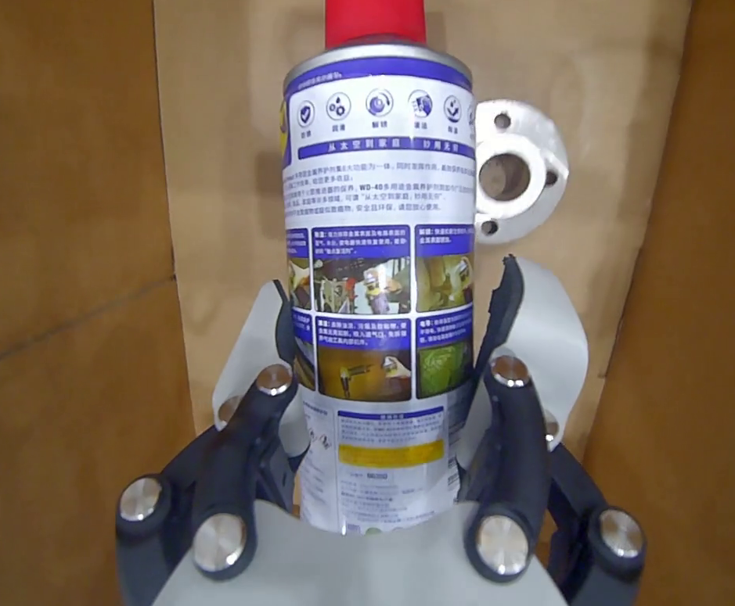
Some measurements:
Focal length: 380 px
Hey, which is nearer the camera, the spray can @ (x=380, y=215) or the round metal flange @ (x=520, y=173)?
The spray can is in front.
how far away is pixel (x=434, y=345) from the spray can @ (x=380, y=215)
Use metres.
Just about 0.036 metres.
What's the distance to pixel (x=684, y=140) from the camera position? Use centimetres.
It's about 12.6 centimetres away.
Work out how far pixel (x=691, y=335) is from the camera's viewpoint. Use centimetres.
The depth is 12.2 centimetres.
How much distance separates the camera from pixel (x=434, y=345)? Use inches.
3.8 inches.
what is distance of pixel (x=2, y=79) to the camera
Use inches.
3.9 inches, roughly.
